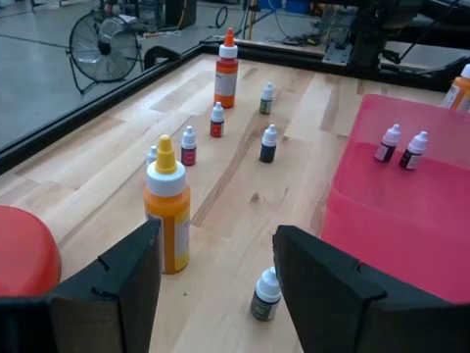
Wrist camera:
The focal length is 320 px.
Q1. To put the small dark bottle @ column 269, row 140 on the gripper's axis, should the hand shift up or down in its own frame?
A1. down

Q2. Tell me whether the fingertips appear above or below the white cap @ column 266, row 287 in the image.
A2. above

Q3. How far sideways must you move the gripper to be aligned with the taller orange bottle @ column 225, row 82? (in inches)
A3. 1.6 inches right

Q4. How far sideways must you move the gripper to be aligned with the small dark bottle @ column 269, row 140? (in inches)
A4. 3.3 inches right

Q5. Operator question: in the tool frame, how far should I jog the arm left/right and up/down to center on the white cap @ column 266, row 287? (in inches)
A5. 1.6 inches right and 3.6 inches down

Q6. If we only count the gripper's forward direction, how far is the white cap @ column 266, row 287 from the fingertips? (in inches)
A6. 3.4 inches

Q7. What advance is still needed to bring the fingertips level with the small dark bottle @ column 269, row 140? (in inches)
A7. 11.4 inches

